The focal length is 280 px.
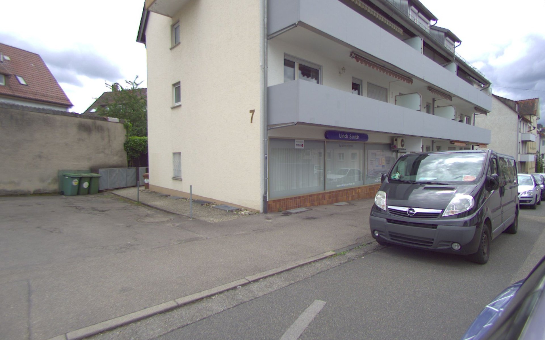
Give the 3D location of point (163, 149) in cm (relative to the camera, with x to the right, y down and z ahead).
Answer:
(-540, -86, 1451)

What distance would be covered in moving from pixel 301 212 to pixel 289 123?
2.81m

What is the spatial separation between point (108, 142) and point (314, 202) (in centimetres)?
1331

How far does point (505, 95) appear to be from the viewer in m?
38.1

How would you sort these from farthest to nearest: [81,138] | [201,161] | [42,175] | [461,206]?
1. [81,138]
2. [42,175]
3. [201,161]
4. [461,206]

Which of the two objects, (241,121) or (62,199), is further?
(62,199)

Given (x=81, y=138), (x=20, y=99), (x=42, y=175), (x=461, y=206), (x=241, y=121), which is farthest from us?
(x=20, y=99)

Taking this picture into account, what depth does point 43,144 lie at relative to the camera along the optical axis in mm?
13472

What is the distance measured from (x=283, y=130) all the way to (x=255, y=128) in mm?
1031

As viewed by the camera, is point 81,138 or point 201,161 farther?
point 81,138

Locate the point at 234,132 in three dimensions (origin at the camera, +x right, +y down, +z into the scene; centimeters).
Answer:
(-121, -116, 978)

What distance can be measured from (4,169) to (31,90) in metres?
22.7

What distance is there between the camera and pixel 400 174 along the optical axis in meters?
5.90

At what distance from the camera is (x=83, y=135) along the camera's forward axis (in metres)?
15.5

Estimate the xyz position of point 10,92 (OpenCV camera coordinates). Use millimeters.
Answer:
(-24593, -6842, 26812)

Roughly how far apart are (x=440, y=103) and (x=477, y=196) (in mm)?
17676

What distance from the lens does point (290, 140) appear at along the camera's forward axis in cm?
968

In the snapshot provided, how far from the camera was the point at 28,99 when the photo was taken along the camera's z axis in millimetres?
28009

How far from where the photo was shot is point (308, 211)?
30.1ft

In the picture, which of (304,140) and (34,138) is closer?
(304,140)

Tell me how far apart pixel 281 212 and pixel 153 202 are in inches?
231

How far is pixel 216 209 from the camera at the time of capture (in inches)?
375

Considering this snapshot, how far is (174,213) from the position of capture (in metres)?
9.36
